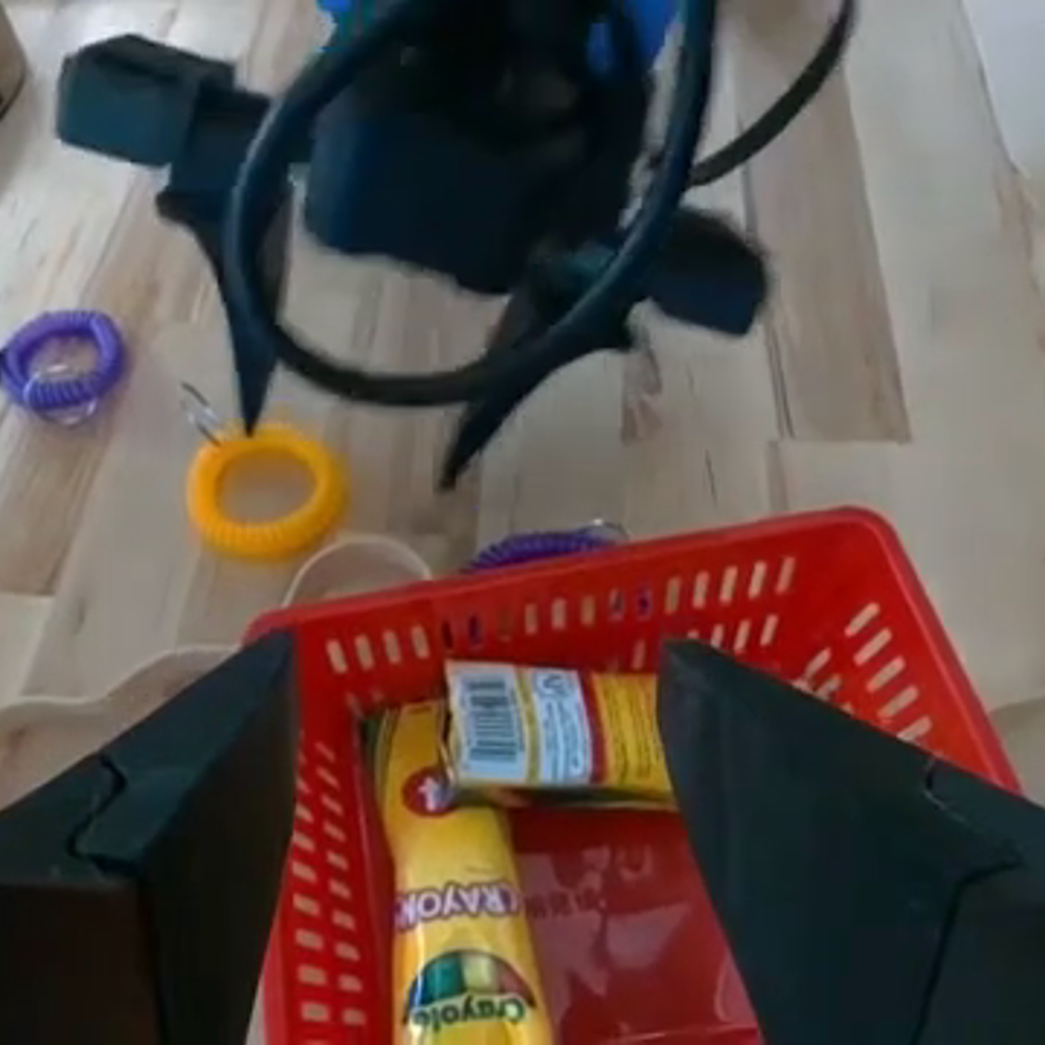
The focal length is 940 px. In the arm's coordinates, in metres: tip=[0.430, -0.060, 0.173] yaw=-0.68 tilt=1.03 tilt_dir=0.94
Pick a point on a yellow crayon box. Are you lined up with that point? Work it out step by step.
Yellow crayon box: pixel (457, 930)
Where the gripper would land if it went straight down: (483, 950)
Error right in the image ≈ -0.005 m
Error up in the image ≈ 0.003 m
Image right, in the arm's axes = (cos(yaw), sin(yaw)) = (cos(-0.68), sin(-0.68)) = (0.778, -0.629)
Image up, in the arm's axes = (-sin(yaw), cos(yaw)) = (0.629, 0.778)
Move = error right × image right + error up × image up = -0.005 × (0.778, -0.629) + 0.003 × (0.629, 0.778) = (-0.002, 0.005) m
New position = tip + move = (0.430, -0.060) + (-0.002, 0.005) = (0.428, -0.055) m
Length of the move = √((-0.002)² + 0.005²) = 0.005 m
Lined up (within 0.02 m)? 0.005 < 0.02, so yes
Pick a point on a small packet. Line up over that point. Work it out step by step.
Small packet: pixel (547, 724)
Where the gripper would land if it went straight down: (483, 950)
Error right in the image ≈ 0.018 m
Error up in the image ≈ 0.048 m
Image right, in the arm's axes = (cos(yaw), sin(yaw)) = (cos(-0.68), sin(-0.68)) = (0.778, -0.629)
Image up, in the arm's axes = (-sin(yaw), cos(yaw)) = (0.629, 0.778)
Move = error right × image right + error up × image up = 0.018 × (0.778, -0.629) + 0.048 × (0.629, 0.778) = (0.044, 0.026) m
New position = tip + move = (0.430, -0.060) + (0.044, 0.026) = (0.474, -0.034) m
Length of the move = √(0.044² + 0.026²) = 0.051 m
Lined up already (within 0.02 m)? 0.051 ≥ 0.02, so no
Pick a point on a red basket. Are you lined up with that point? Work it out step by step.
Red basket: pixel (634, 924)
Where the gripper would land if it went straight down: (483, 950)
Error right in the image ≈ 0.037 m
Error up in the image ≈ 0.015 m
Image right, in the arm's axes = (cos(yaw), sin(yaw)) = (cos(-0.68), sin(-0.68)) = (0.778, -0.629)
Image up, in the arm's axes = (-sin(yaw), cos(yaw)) = (0.629, 0.778)
Move = error right × image right + error up × image up = 0.037 × (0.778, -0.629) + 0.015 × (0.629, 0.778) = (0.038, -0.012) m
New position = tip + move = (0.430, -0.060) + (0.038, -0.012) = (0.468, -0.072) m
Length of the move = √(0.038² + (-0.012)²) = 0.040 m
Lined up (within 0.02 m)? 0.040 ≥ 0.02, so no
